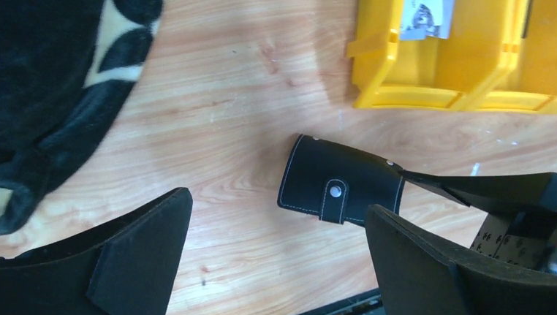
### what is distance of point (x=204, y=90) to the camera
around 29 cm

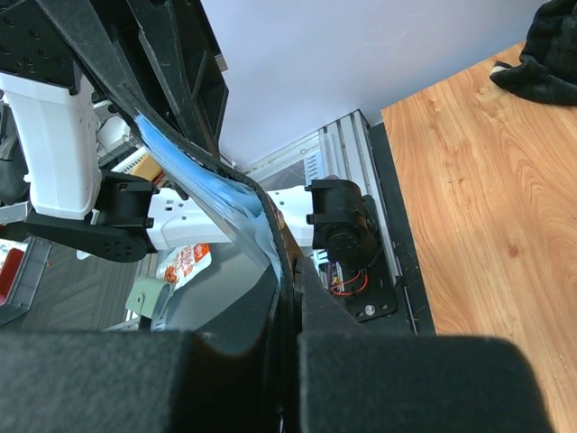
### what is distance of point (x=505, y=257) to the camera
around 45 cm

